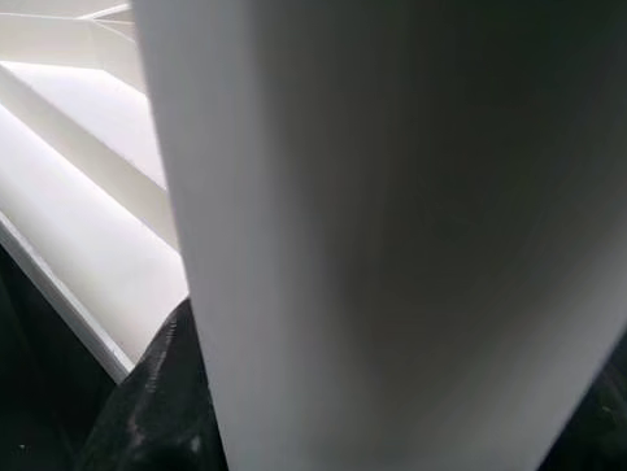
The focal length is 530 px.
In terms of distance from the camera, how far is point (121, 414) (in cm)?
6.0

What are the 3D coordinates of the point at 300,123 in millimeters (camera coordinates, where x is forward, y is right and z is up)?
(47, -1, 10)

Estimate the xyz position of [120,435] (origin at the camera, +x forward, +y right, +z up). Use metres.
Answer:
(0.058, -0.022, -0.022)

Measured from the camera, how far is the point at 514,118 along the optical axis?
4.5cm

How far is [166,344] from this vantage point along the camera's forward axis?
2.60 inches

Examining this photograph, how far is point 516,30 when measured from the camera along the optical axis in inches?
1.61

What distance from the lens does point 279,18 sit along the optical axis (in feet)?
0.14

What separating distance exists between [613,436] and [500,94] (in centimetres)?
4.3

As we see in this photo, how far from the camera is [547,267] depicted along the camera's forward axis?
0.173 feet

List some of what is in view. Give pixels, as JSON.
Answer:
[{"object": "ribbed tabletop underside", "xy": [43, 147]}, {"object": "white table leg", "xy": [405, 213]}]

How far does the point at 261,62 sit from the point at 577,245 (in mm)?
35

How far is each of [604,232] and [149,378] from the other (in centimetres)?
5.2

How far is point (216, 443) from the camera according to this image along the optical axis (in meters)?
0.06

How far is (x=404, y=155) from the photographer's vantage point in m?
0.05
